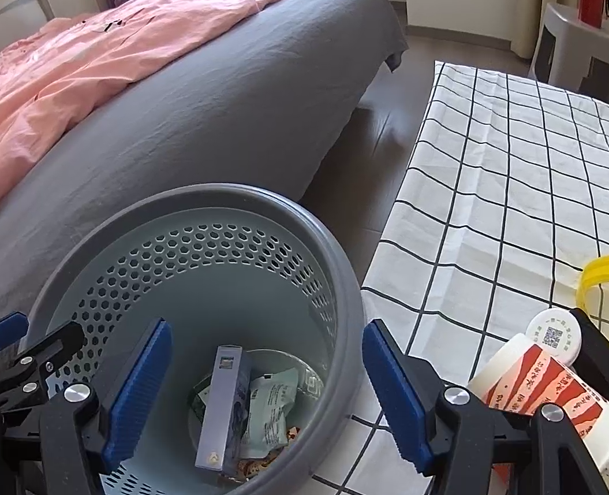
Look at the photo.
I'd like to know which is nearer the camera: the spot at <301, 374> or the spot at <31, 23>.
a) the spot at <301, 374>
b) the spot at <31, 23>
a) the spot at <301, 374>

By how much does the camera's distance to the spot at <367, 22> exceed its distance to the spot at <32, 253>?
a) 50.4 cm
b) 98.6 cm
a) 50.4 cm

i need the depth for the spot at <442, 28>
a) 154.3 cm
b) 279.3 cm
a) 154.3 cm

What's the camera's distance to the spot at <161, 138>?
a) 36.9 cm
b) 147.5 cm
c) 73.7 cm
a) 36.9 cm

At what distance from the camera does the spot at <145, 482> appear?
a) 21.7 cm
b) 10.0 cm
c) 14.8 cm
a) 21.7 cm

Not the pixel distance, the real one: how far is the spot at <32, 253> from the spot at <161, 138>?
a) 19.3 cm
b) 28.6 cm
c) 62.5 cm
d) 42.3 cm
a) 19.3 cm

